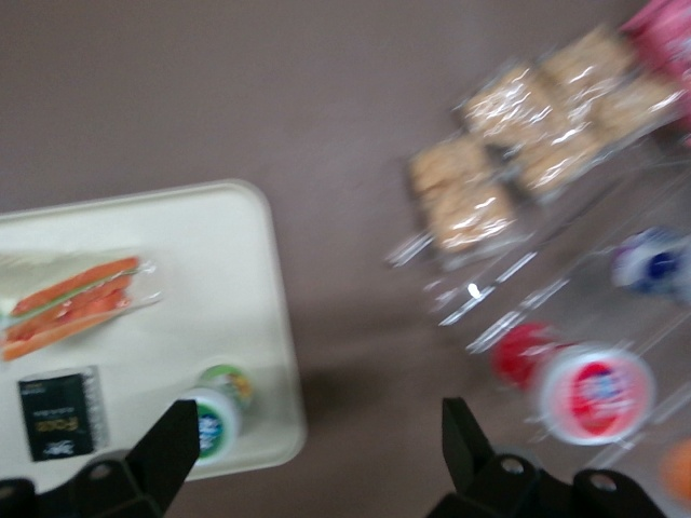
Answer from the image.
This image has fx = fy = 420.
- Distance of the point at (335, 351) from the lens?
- Roughly 39.5 cm
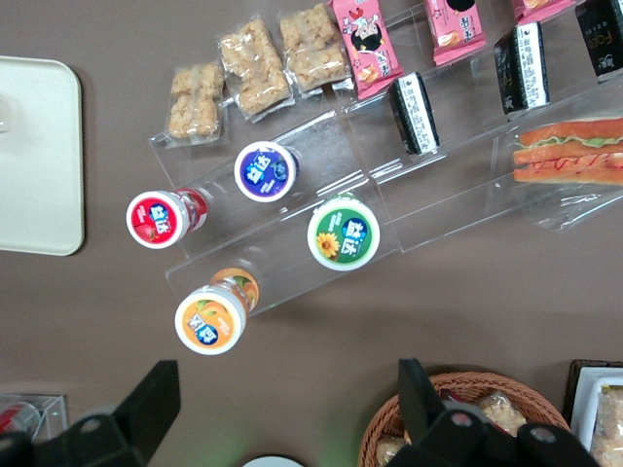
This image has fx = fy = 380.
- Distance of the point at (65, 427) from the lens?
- Roughly 59.6 cm
